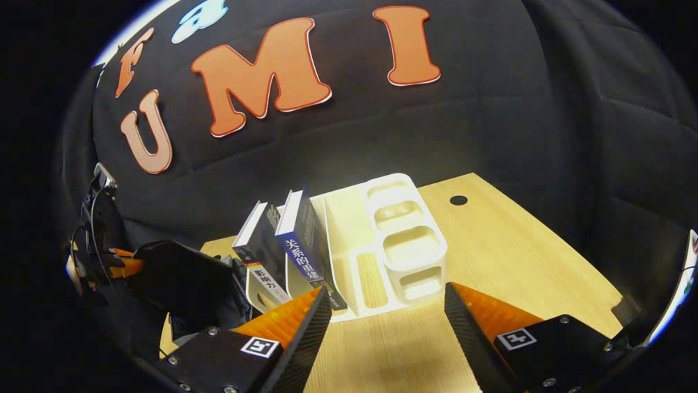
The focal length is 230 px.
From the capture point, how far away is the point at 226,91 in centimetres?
48.1

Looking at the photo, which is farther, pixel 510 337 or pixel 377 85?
pixel 377 85

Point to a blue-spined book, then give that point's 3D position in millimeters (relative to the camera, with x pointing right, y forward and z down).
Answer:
[301, 246], at (-71, 317, 82)

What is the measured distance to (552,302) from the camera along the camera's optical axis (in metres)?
0.241

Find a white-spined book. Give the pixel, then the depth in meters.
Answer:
(262, 256), 0.323 meters

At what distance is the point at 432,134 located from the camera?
60.7cm

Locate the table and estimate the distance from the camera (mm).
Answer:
[523, 261], 358 mm

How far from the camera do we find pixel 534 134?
57.1 centimetres

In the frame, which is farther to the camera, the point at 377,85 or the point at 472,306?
the point at 377,85

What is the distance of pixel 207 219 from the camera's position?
2.477 feet

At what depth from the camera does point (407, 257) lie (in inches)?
13.39

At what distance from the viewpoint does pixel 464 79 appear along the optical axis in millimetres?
501

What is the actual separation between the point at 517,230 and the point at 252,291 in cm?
62.3

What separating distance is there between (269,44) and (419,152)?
1.848ft

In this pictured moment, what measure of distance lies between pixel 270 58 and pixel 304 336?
24.60 inches

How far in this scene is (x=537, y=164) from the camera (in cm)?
63.4

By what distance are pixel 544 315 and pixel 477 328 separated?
375 millimetres

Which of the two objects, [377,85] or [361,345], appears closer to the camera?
[361,345]

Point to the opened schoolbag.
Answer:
[188,282]

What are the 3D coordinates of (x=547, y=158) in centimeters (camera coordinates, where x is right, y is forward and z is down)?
(77.2, 61.1, -17.5)

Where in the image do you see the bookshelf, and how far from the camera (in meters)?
(405,246), 0.361 meters

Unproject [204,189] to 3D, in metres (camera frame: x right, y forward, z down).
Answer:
(-0.526, 0.684, -0.026)
